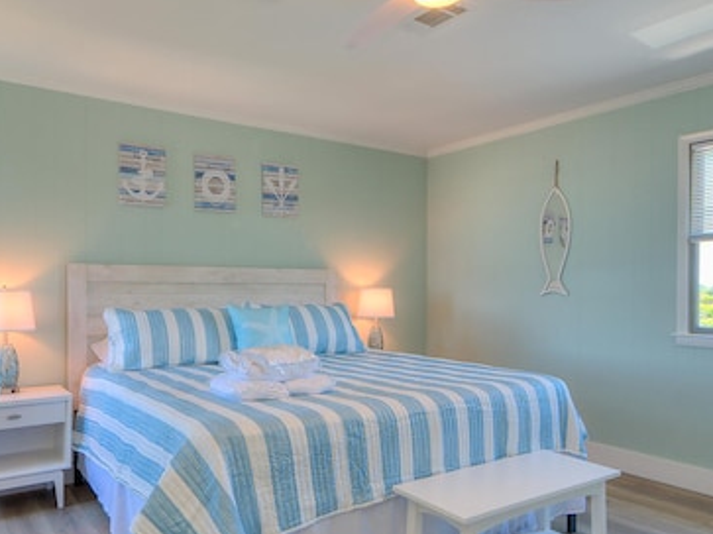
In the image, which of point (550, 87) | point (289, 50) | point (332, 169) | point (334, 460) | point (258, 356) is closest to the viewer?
point (334, 460)

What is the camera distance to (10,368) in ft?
9.77

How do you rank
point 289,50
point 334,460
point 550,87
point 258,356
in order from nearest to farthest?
point 334,460, point 258,356, point 289,50, point 550,87

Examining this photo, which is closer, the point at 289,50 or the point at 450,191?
the point at 289,50

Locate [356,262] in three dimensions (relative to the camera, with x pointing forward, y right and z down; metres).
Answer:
(4.89, -0.02, -0.03)

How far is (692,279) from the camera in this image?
12.2ft

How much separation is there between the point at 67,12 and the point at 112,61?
0.57 m

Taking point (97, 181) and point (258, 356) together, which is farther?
point (97, 181)

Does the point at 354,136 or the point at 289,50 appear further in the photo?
the point at 354,136

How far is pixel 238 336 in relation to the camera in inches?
139

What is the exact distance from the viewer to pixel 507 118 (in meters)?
4.45

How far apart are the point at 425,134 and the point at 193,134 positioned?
1.91m

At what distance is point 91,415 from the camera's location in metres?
2.95

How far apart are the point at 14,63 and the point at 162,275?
1492mm

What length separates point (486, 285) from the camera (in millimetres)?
4871

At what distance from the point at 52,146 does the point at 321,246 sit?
2.10 meters

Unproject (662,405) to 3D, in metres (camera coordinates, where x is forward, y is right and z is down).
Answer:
(3.79, 1.91, 0.88)

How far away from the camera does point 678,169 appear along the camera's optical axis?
377cm

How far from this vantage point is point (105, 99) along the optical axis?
3.62 metres

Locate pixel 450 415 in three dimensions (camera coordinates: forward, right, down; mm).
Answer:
(2415, 381, 620)

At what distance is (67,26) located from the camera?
8.87ft

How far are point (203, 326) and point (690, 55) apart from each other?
313 cm

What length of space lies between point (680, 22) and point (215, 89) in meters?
2.52
